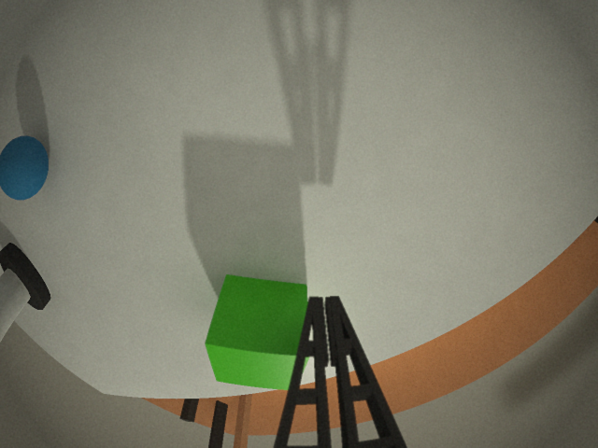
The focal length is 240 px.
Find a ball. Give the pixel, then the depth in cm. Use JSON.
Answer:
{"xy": [35, 172], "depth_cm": 7.5}

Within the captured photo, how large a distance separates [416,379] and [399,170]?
2908 millimetres

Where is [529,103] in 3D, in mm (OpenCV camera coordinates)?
(129, -68, 78)

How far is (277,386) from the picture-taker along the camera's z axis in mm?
119

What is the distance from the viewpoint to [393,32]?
0.234 feet

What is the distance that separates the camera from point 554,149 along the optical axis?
9.0cm

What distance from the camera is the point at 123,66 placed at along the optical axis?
74 mm

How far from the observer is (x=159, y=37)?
0.070 m

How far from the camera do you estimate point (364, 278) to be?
13.7 centimetres

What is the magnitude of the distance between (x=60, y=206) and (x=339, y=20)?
7.88 inches

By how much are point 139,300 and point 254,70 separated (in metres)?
0.175

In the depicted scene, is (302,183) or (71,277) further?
(71,277)

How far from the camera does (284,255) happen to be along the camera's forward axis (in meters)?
0.128

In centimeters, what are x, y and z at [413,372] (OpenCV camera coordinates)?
(116.8, 152.1, 194.2)

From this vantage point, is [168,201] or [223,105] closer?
[223,105]

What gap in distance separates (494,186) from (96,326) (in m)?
0.372

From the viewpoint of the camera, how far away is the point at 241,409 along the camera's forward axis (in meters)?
1.894

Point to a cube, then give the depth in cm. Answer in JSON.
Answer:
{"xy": [256, 331], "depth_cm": 10.5}
